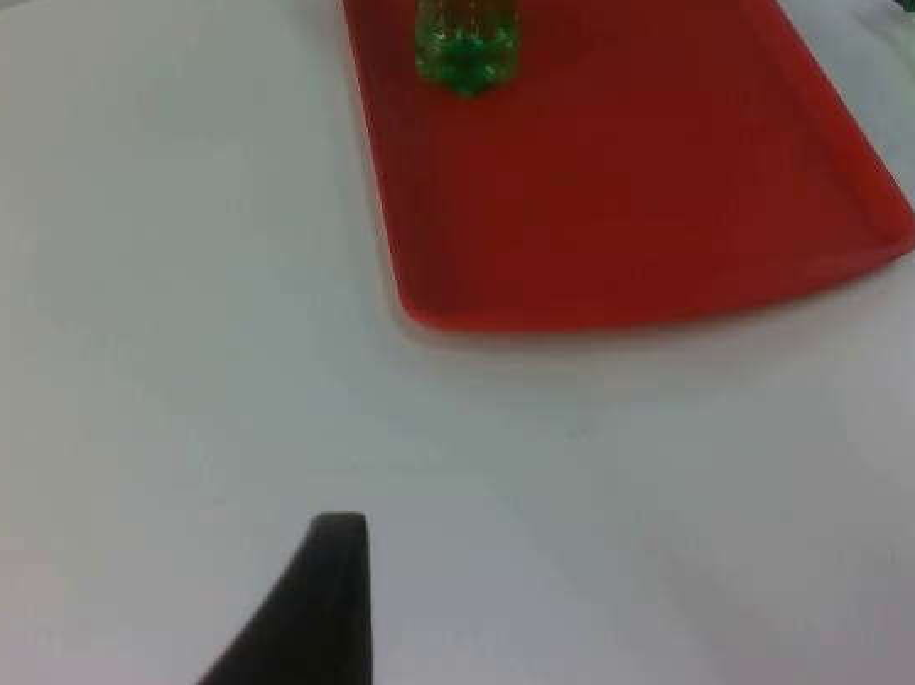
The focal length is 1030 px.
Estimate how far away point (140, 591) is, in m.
0.427
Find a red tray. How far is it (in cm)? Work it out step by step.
Pixel: (671, 166)
Opposite edges: (372, 143), (813, 60)
Size in the image = √((813 - 372)² + (143 - 60)²) = 449 px
Actual size ≈ 25.7 cm
Depth = focal length · actual size / size in the image = 1030 · 25.7 / 449 = 59.0 cm
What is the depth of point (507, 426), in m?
0.465
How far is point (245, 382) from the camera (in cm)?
49.1
